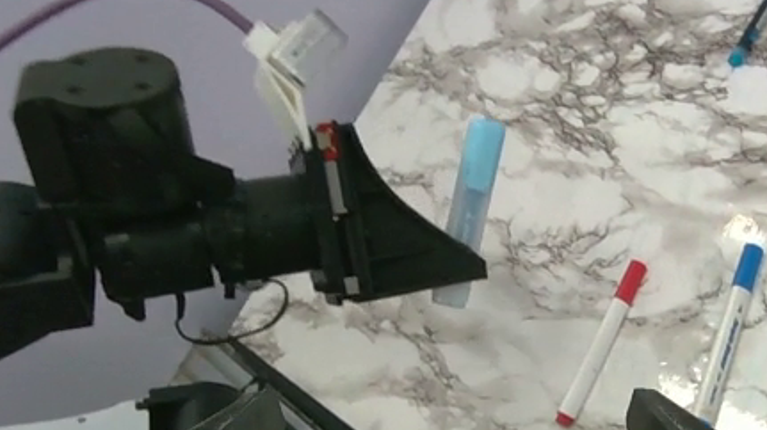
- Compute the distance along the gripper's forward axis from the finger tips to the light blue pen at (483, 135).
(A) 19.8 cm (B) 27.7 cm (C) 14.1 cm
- (B)
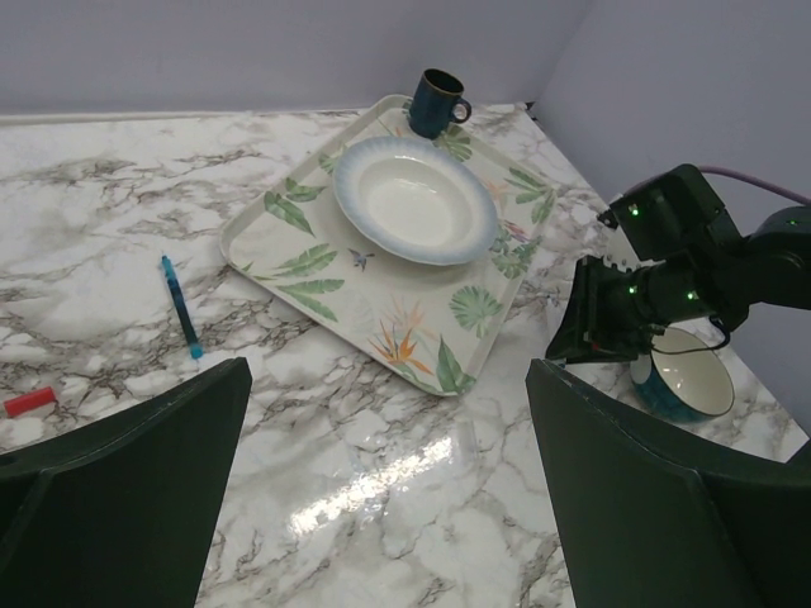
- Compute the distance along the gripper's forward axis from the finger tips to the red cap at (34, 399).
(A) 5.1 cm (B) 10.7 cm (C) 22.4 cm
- (B)
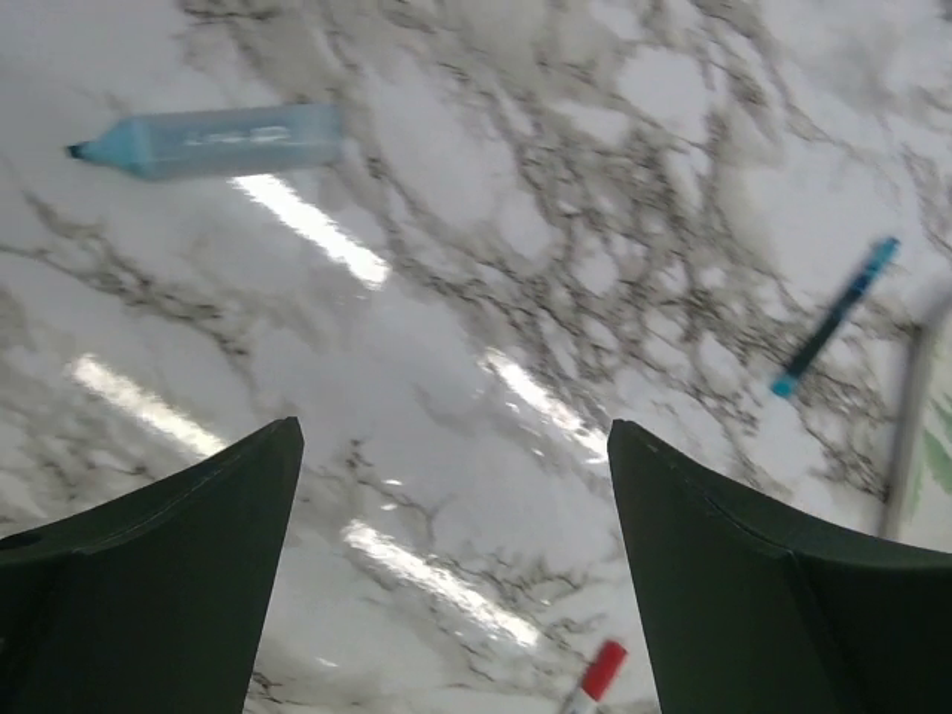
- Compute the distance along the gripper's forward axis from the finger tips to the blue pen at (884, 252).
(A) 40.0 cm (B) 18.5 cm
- (B)
